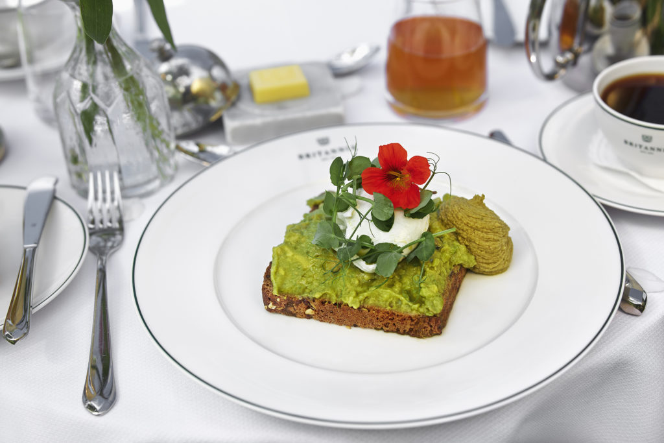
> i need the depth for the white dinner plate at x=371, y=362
Around 0.497 m.
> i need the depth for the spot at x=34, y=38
Around 0.716 m.
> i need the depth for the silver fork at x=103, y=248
Around 0.579 m.
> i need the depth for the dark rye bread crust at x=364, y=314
Around 0.518 m.
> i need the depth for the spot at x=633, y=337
Around 0.508 m.
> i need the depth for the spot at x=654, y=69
Around 0.618 m.
